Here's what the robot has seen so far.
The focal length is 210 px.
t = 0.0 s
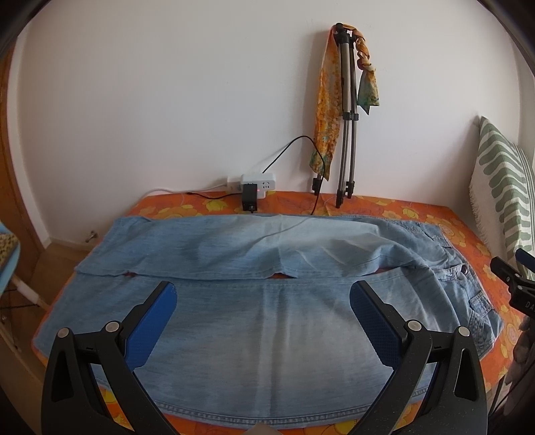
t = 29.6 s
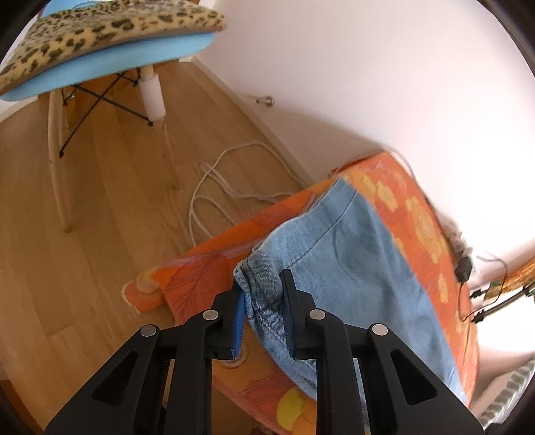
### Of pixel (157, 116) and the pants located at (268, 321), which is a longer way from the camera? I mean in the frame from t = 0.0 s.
pixel (157, 116)

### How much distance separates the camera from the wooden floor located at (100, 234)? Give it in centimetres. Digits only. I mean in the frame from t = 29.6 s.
39.5

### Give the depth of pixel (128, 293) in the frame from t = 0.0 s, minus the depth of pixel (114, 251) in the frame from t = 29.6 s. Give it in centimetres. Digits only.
-10.7

